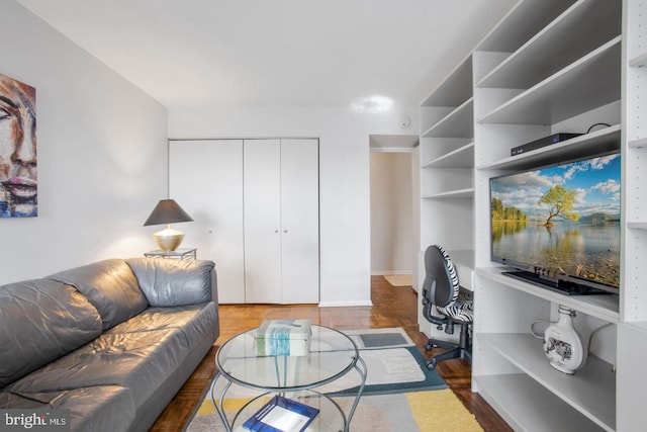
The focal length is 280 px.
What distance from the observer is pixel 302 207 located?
355 cm

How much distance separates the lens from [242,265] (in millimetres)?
3559

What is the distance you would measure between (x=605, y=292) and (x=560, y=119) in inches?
45.5

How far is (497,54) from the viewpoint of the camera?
1.84 m

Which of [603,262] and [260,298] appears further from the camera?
[260,298]

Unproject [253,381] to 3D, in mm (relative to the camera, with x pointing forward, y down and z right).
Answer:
(1242, 731, -310)

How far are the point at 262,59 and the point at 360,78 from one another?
3.14 ft

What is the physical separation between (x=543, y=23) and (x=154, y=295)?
10.5 feet

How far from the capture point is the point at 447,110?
280cm

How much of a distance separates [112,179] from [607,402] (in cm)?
357

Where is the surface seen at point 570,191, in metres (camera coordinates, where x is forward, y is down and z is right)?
(1.34, -0.12, 1.18)

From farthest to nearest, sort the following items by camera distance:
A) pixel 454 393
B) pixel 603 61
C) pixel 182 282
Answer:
1. pixel 182 282
2. pixel 454 393
3. pixel 603 61

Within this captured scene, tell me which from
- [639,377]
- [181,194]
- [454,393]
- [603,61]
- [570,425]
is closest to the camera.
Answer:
[639,377]

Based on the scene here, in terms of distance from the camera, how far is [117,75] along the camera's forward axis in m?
2.62

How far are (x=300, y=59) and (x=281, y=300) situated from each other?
270 centimetres

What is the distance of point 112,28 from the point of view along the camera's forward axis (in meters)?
1.99

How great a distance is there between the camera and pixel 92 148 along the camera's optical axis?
7.62ft

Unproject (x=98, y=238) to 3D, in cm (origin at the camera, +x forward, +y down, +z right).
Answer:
(240, 19, -191)

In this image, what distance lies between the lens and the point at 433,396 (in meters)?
1.76

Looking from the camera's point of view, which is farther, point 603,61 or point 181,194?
point 181,194

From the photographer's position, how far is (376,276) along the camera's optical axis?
16.8 feet

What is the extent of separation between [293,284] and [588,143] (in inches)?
119

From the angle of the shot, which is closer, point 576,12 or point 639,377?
point 639,377
